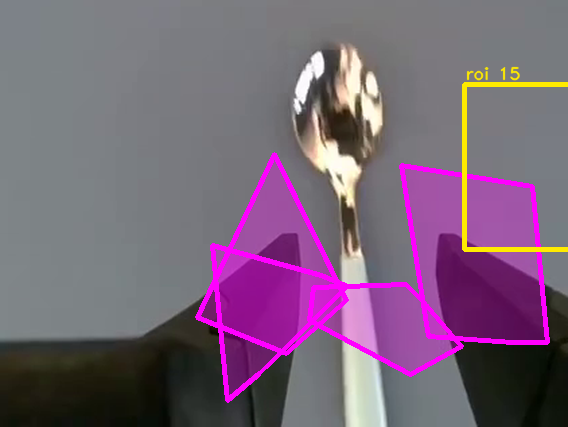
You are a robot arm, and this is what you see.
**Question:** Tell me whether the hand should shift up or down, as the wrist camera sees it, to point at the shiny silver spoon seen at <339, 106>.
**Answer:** up

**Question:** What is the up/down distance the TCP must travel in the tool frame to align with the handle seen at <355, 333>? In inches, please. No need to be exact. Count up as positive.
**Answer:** -2

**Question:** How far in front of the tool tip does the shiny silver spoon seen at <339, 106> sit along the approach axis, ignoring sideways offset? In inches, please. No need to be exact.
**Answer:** 2

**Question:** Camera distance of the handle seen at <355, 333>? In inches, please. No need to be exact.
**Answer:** 7

